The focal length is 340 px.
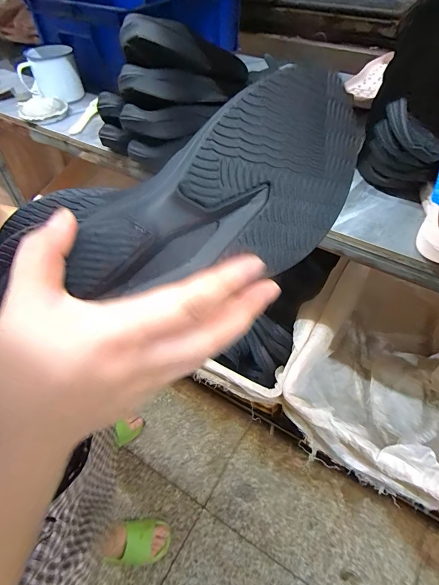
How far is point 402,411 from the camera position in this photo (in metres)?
1.01

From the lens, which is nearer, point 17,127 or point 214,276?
point 214,276

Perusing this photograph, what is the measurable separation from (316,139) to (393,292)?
43.17 inches

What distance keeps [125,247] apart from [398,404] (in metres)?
1.09

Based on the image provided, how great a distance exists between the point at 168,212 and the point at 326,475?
1232 millimetres

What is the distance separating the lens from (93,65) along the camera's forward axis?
81.9cm

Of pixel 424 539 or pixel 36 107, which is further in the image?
pixel 424 539

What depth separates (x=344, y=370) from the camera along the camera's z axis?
109.7cm

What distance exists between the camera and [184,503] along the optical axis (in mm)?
1092

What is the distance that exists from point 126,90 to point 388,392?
1075 millimetres

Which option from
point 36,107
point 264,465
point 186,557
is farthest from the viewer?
point 264,465

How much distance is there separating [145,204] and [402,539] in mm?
1310

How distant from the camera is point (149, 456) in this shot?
3.838 ft

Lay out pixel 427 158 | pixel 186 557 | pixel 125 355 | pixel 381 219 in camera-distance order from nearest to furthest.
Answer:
1. pixel 125 355
2. pixel 427 158
3. pixel 381 219
4. pixel 186 557

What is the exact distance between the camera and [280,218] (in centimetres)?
22.2

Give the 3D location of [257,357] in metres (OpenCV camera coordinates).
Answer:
(0.118, 0.204, 1.052)

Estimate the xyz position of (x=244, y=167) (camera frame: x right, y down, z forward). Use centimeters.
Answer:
(1.5, -7.5, 20.3)

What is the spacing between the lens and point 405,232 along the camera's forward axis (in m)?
0.49

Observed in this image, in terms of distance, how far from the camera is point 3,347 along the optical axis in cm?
15.4

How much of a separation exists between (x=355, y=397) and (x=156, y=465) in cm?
70.5

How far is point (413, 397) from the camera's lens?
3.424ft

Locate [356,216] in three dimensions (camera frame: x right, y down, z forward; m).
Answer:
(0.210, -0.116, 0.521)

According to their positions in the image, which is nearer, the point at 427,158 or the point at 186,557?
the point at 427,158
